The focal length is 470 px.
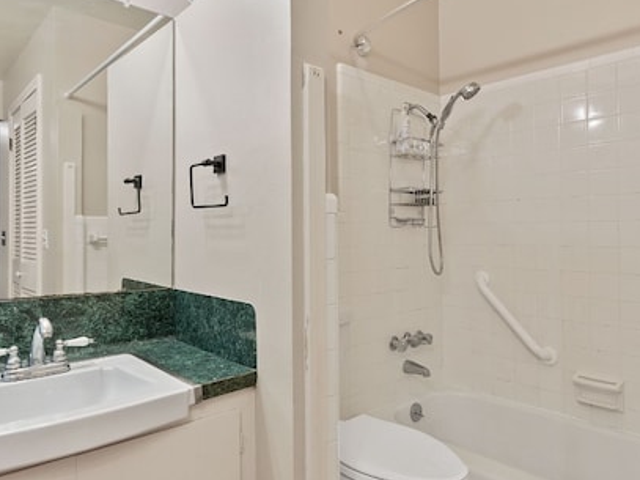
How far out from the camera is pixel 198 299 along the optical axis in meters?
1.56

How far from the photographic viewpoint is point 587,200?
2.12 metres

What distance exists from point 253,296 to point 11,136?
908 millimetres

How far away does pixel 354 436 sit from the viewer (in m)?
1.72

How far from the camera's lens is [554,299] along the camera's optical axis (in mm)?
2213

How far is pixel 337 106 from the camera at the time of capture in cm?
211

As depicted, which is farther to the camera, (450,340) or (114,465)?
(450,340)

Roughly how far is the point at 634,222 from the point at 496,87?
906 millimetres

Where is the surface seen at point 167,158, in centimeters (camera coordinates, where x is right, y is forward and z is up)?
(-56, 169, 30)

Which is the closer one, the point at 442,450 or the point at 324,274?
the point at 324,274

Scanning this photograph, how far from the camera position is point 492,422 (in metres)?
2.32

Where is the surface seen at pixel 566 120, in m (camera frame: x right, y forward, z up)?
(1.11, 2.18, 0.54)

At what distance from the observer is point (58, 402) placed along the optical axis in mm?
1247

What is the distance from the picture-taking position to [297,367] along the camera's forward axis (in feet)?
4.09

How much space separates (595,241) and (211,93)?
172 centimetres

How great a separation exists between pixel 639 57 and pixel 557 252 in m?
0.86

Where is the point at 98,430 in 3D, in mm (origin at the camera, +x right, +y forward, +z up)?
(-476, 980, -407)

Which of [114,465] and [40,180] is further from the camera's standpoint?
[40,180]

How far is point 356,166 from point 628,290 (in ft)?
4.09

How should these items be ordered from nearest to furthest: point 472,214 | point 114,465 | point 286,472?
1. point 114,465
2. point 286,472
3. point 472,214

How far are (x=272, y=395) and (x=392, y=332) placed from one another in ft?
3.62

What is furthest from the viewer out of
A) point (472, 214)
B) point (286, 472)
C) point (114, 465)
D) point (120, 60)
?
point (472, 214)

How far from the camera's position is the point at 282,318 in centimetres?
126
